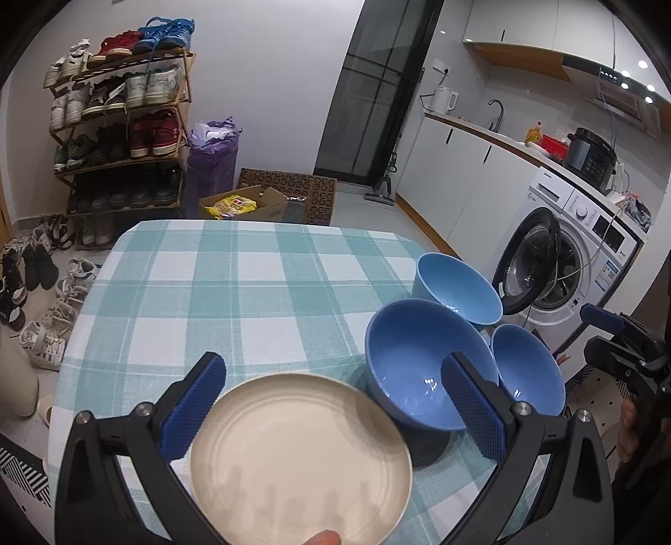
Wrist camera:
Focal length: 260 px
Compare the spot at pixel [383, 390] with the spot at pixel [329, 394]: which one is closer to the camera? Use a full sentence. Comparing the spot at pixel [383, 390] and the spot at pixel [329, 394], the smaller distance from the camera belongs to the spot at pixel [383, 390].
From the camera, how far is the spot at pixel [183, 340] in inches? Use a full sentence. Judging by eye, the spot at pixel [183, 340] is 10.8 inches from the camera.
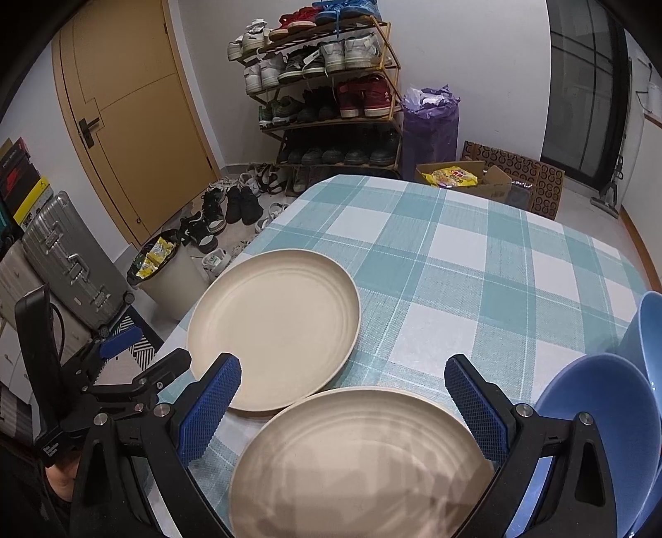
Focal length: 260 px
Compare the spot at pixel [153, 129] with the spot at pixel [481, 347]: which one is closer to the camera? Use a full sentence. Comparing the spot at pixel [153, 129] and the spot at pixel [481, 347], the smaller distance from the camera belongs to the spot at pixel [481, 347].
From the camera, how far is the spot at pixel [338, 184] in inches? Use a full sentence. Judging by eye, the spot at pixel [338, 184] is 18.2 inches from the camera.
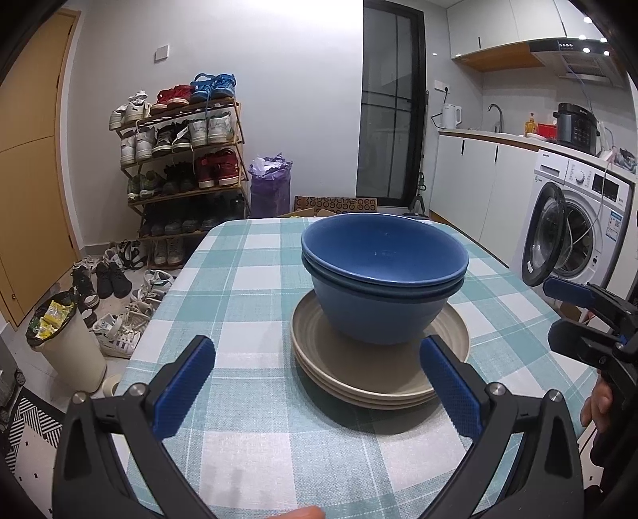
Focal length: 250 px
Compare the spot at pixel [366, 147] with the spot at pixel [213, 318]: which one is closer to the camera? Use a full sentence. Comparing the spot at pixel [366, 147] and the spot at pixel [213, 318], the smaller distance from the camera belongs to the spot at pixel [213, 318].
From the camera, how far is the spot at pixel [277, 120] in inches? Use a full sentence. Judging by eye, the spot at pixel [277, 120] is 45.3 inches from the camera.
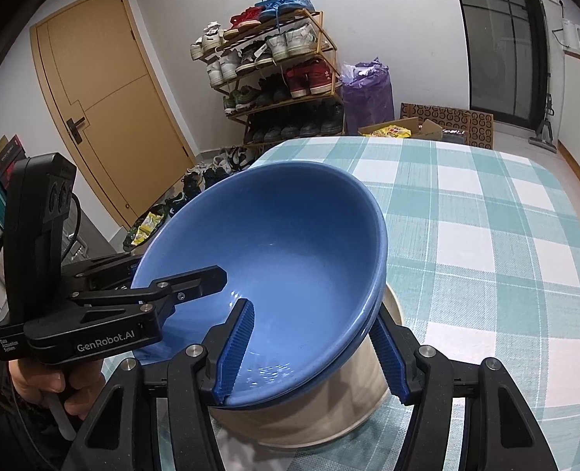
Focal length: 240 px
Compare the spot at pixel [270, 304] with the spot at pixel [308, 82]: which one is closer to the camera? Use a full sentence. Comparing the spot at pixel [270, 304] and the spot at pixel [308, 82], the smaller distance from the camera belongs to the spot at pixel [270, 304].
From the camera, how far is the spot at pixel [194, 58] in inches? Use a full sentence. Judging by eye, the spot at pixel [194, 58] is 39.1 inches from the camera.
